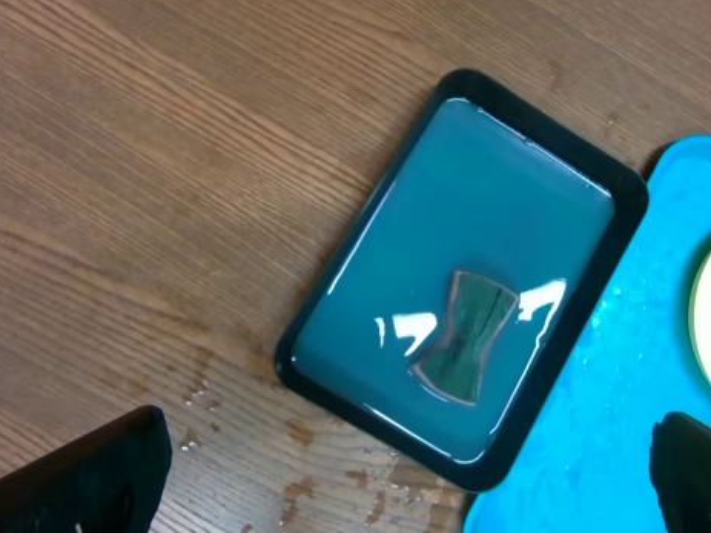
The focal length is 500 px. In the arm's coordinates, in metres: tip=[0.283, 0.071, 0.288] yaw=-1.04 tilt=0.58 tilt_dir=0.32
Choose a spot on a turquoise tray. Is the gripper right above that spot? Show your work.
Turquoise tray: at (575, 487)
Going straight down, the gripper lands at: (357, 341)
Error right in the image ≈ 0.173 m
Error up in the image ≈ -0.114 m
Image right, in the arm's axes = (cos(yaw), sin(yaw)) = (cos(-1.04), sin(-1.04)) = (0.506, -0.862)
Image up, in the arm's axes = (-sin(yaw), cos(yaw)) = (0.862, 0.506)
Move = error right × image right + error up × image up = 0.173 × (0.506, -0.862) + (-0.114) × (0.862, 0.506) = (-0.011, -0.207) m
New position = tip + move = (0.283, 0.071) + (-0.011, -0.207) = (0.272, -0.136) m
Distance to move = √((-0.011)² + (-0.207)²) = 0.207 m
Lined up (within 0.02 m)? 0.207 ≥ 0.02, so no
